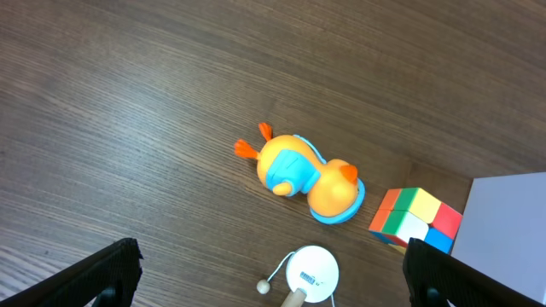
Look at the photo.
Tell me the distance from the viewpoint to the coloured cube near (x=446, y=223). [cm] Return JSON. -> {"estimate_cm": 24.1}
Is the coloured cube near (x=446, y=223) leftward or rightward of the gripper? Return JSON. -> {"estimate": "right"}
